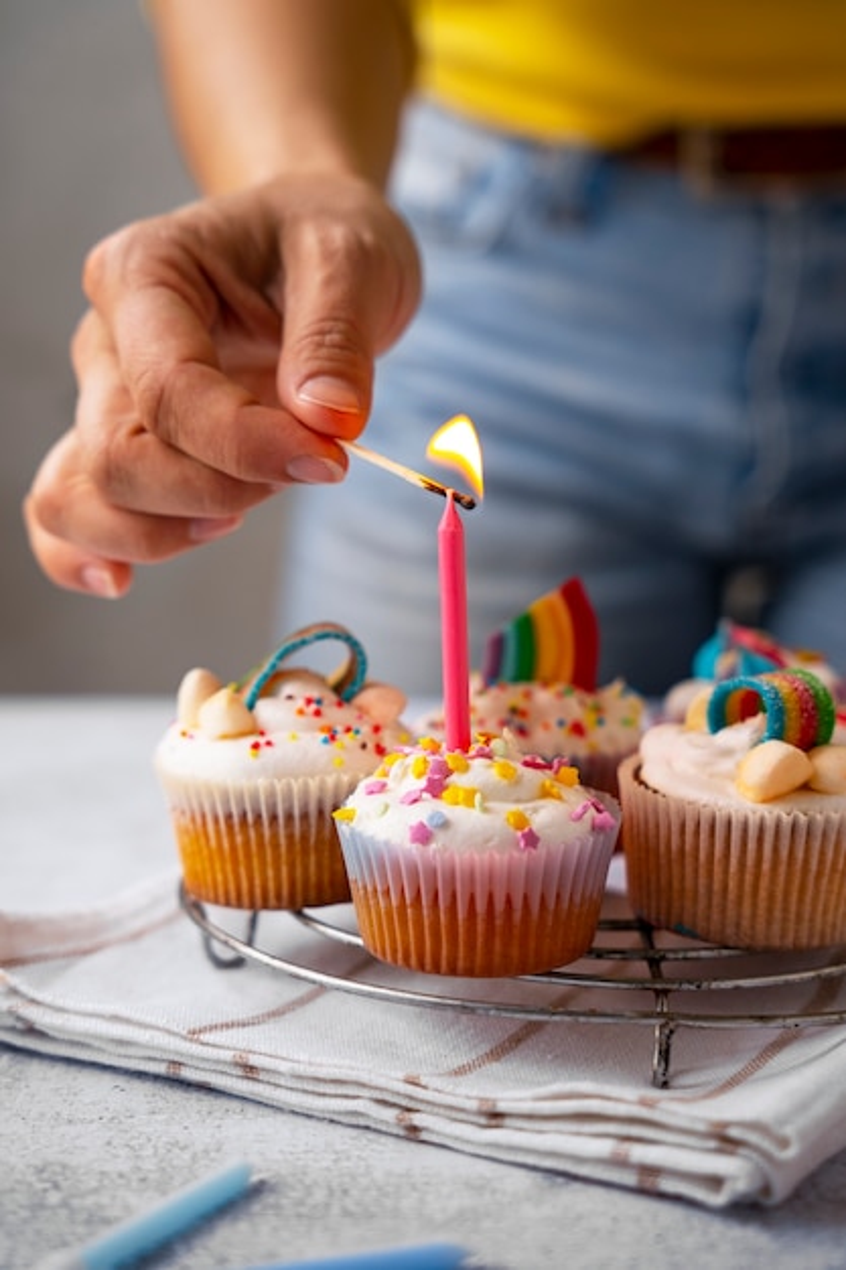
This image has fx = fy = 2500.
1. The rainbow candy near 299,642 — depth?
~665 mm
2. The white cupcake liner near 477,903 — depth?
~594 mm
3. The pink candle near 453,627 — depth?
~600 mm
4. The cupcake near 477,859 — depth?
~591 mm
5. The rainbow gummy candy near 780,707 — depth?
~613 mm
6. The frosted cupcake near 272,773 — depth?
~647 mm
